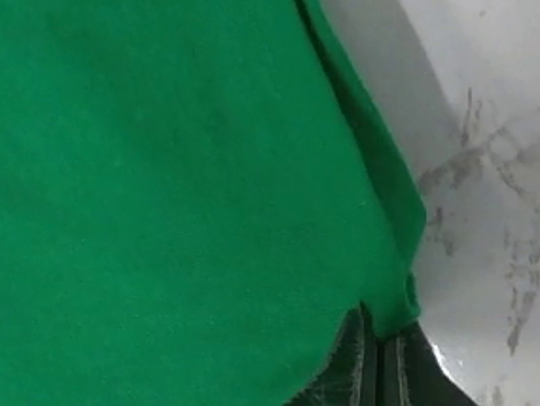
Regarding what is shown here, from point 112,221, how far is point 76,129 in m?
0.021

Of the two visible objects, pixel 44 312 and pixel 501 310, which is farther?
pixel 44 312

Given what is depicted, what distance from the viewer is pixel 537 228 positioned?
137 mm

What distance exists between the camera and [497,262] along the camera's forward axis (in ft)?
0.467

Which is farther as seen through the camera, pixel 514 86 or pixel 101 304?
pixel 101 304

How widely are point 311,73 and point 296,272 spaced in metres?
0.042

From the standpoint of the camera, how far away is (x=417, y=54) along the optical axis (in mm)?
138

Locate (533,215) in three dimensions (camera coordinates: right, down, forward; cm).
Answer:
(5.1, 0.2, 13.7)

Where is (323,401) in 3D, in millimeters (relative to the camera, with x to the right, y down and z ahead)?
(7, 26, 96)

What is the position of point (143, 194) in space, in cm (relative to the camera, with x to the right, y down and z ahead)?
(-2.7, -0.2, 16.8)

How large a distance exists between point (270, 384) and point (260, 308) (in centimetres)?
1.9

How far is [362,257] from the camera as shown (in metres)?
0.150

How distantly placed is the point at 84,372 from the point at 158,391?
2.0 cm

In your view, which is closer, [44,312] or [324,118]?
[324,118]

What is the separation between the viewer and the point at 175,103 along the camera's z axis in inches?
6.23

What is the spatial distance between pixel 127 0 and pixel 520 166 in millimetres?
85

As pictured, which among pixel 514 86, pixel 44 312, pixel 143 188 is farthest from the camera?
pixel 44 312

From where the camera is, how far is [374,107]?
0.144 m

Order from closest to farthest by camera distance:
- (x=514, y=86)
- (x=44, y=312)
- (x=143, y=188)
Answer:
(x=514, y=86)
(x=143, y=188)
(x=44, y=312)

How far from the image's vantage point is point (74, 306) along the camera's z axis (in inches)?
7.30

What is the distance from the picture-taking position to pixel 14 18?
167 millimetres

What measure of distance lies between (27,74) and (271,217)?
6.1 cm

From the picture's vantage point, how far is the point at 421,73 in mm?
139
